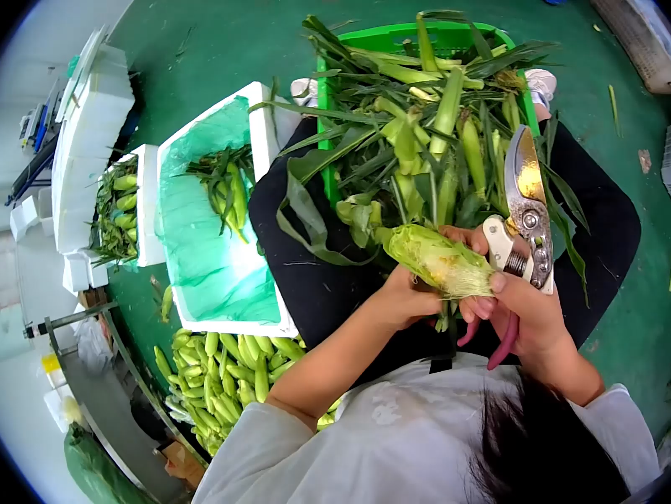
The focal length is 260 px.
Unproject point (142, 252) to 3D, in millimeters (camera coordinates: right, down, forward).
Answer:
(-695, 5, 738)

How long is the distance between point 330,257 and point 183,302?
1.981ft

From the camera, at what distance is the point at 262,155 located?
0.506 meters

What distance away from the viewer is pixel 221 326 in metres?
0.608

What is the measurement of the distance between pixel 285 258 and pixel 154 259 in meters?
0.652

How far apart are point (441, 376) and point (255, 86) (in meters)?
0.664

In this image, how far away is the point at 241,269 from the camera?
90.6 cm

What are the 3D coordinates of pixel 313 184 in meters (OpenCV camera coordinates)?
(-0.036, -0.112, 0.418)

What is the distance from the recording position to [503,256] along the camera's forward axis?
0.528 feet

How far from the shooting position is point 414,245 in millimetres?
189

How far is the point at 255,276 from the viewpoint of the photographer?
2.946 ft

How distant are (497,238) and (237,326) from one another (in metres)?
0.590

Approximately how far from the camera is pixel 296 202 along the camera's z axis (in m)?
0.366

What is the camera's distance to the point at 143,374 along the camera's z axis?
63.61 inches

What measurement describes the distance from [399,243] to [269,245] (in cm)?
24.9

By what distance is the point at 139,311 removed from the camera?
4.548 feet

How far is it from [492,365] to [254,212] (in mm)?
390

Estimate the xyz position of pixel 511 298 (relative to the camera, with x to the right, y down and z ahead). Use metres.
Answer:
(0.121, 0.033, 0.145)
